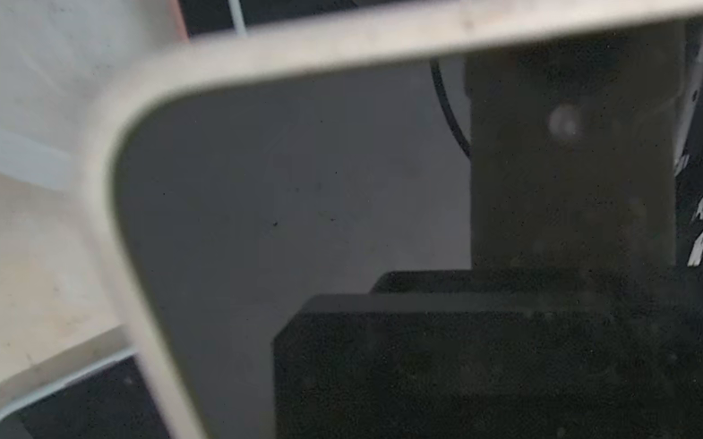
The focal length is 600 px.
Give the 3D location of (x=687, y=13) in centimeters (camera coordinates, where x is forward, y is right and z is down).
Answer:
(4.8, 2.8, -1.7)

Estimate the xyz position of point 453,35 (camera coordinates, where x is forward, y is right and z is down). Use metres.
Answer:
(0.053, 0.009, -0.014)

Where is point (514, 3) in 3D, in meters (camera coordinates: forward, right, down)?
(0.052, 0.014, -0.017)

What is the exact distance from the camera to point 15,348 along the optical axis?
0.774 feet

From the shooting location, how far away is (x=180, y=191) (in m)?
0.062

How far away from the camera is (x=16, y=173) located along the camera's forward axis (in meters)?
0.164

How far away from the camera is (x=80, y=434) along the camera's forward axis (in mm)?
228

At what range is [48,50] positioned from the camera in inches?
9.32

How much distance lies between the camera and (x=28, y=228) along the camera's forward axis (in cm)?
23.7

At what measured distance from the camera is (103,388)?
0.230 metres

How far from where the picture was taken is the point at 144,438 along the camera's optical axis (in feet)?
0.757

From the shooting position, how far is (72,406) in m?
0.228
